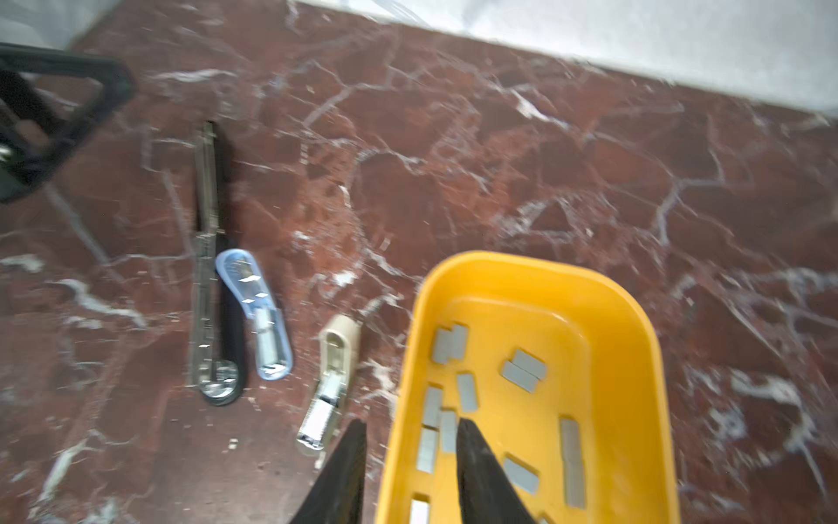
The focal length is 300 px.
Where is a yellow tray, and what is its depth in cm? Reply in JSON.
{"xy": [548, 308], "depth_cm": 26.6}
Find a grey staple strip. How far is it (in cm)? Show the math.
Pixel: (513, 374)
Edge pixels: (503, 367), (535, 386)
Apparent size = sqrt((535 - 503)**2 + (386 - 367)**2) = 37 px
Real size ~ 3.0 cm
Distance = focal length * real size / apparent size = 300 * 3.0 / 37 = 24.3 cm
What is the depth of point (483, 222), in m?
0.311
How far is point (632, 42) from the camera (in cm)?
39.0
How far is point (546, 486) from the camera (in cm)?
22.1
